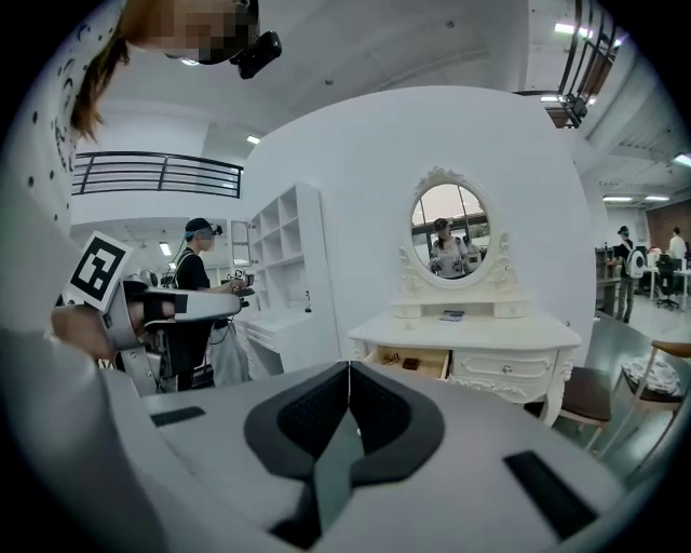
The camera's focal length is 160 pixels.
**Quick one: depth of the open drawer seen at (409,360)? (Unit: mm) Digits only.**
664

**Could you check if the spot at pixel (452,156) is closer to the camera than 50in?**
yep

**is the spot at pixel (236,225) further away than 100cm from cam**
yep

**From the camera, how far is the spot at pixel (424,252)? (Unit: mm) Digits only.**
938

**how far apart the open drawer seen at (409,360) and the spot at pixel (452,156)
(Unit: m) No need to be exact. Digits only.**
1.16

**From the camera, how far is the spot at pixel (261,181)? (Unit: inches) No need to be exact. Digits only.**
84

